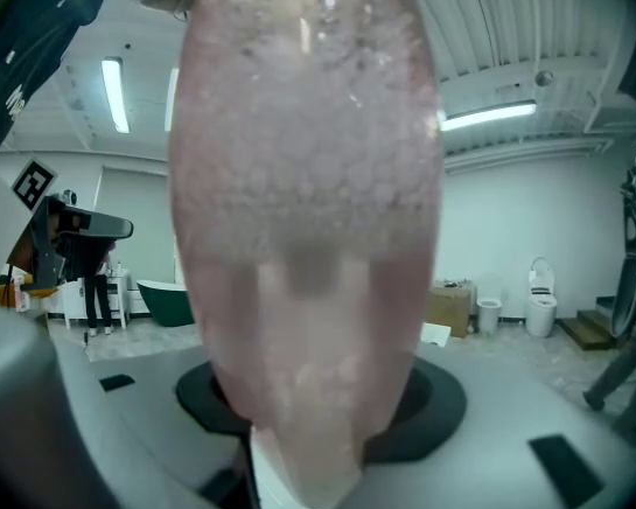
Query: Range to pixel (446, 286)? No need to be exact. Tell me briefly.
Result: Measured from the camera, pixel (446, 286) is 213 centimetres away.
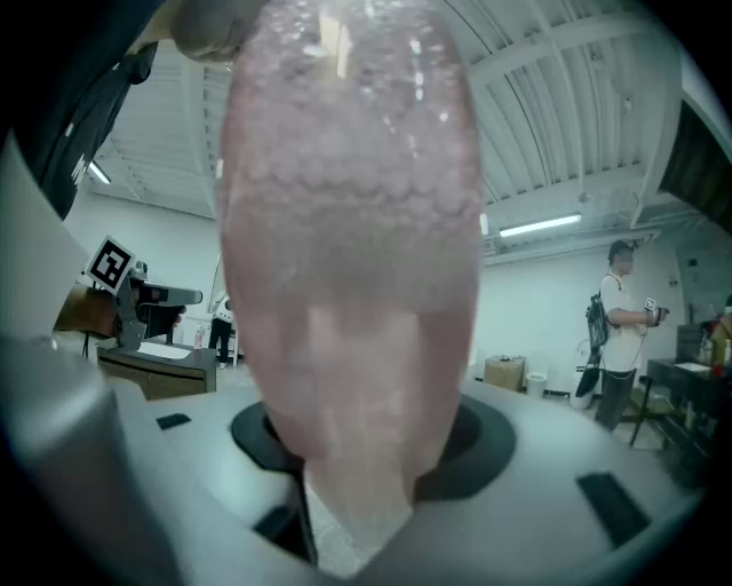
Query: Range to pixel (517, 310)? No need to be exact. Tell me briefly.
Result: Measured from the camera, pixel (517, 310) is 275 centimetres away.
